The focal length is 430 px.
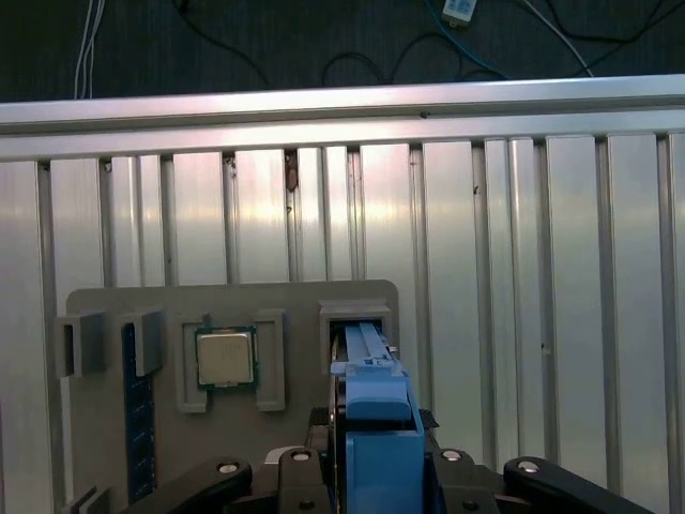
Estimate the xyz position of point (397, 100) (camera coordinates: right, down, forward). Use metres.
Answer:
(0.036, -0.104, 0.269)

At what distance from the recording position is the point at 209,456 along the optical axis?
26.4 centimetres

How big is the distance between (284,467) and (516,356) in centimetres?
20.9

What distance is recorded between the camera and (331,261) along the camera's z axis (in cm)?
27.1

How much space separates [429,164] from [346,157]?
5.4cm

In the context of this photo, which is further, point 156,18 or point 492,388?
point 156,18

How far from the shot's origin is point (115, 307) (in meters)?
0.27

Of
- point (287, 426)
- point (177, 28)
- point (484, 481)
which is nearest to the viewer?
point (484, 481)

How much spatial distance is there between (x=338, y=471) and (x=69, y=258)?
23.9 cm

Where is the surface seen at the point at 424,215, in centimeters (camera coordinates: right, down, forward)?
(5.4, -3.1, 27.3)

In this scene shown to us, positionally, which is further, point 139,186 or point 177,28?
point 177,28

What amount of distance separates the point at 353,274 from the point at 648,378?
20.2 cm

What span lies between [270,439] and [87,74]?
4.015ft

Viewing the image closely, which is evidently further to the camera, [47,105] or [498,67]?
[498,67]

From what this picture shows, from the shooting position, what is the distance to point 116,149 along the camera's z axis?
27.1 centimetres

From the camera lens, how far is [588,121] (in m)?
0.27

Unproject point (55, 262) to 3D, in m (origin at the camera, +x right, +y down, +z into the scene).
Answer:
(-0.185, 0.000, 0.272)

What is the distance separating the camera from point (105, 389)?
0.866 feet

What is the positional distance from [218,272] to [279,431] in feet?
0.35

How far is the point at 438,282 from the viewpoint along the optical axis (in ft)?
0.89

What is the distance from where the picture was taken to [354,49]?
110.9 centimetres

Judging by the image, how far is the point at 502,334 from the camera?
272 mm

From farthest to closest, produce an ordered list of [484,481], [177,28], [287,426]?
[177,28] → [287,426] → [484,481]
